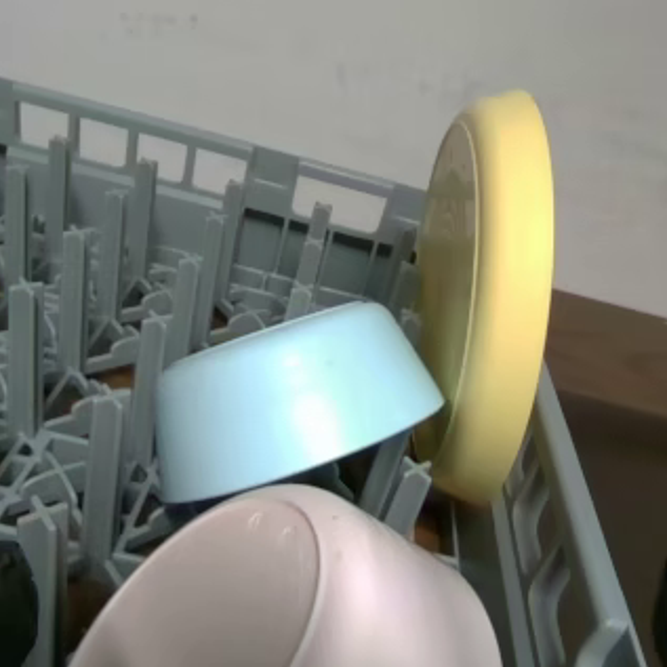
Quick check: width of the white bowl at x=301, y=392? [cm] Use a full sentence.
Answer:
Edge to edge, the white bowl at x=301, y=392 spans 4.9 centimetres.
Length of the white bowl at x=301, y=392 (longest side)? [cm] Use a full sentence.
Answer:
The object referred to as the white bowl at x=301, y=392 is roughly 10.1 centimetres long.
